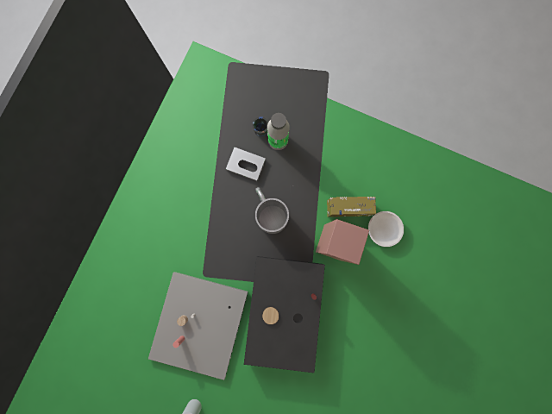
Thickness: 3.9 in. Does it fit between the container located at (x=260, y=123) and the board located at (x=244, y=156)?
no

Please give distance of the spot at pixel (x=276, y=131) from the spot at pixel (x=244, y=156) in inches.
roughly 4.9 in

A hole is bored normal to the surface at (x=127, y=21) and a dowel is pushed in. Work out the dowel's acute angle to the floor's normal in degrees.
roughly 90°

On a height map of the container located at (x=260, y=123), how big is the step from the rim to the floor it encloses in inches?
roughly 1.1 in

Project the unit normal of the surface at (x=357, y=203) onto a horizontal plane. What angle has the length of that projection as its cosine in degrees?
roughly 90°

